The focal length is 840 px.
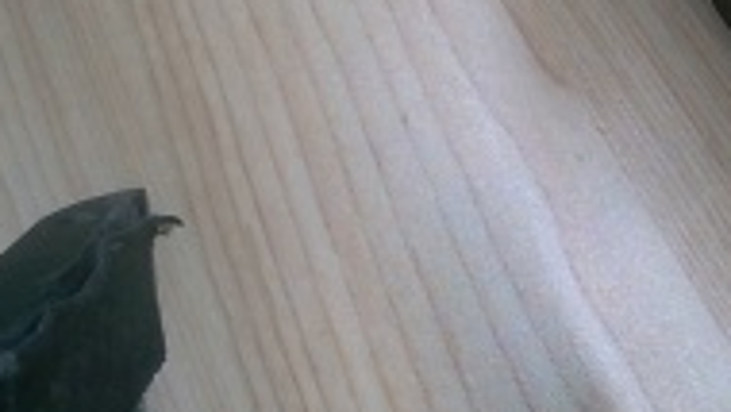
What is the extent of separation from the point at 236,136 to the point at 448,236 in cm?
5.0

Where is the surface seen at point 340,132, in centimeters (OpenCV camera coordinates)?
(-0.5, -1.5, 17.6)

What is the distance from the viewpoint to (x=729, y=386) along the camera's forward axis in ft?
0.488

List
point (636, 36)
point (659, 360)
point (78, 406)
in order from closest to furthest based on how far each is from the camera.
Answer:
point (78, 406), point (659, 360), point (636, 36)

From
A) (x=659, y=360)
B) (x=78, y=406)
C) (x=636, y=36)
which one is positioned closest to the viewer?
(x=78, y=406)

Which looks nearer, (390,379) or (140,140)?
(390,379)

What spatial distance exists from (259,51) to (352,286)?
2.31 inches

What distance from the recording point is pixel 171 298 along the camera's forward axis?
0.545ft

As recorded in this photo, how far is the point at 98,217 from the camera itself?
8.9cm

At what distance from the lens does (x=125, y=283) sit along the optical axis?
8.6 cm

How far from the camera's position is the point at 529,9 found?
0.183 metres

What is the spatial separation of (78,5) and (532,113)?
0.107 meters

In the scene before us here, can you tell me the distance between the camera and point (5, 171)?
181 mm

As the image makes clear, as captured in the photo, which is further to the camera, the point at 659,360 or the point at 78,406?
the point at 659,360

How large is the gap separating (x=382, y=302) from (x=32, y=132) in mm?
86

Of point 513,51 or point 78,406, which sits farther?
point 513,51

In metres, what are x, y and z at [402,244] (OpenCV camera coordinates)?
(0.007, 0.008, 0.165)

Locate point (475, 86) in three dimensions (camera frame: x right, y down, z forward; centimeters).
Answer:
(2.4, -2.5, 17.7)

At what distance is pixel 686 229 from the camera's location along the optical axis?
6.32 inches

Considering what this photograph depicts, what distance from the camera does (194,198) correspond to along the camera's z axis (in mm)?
174

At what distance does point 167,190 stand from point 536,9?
0.292 feet

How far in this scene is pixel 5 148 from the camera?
0.601 feet
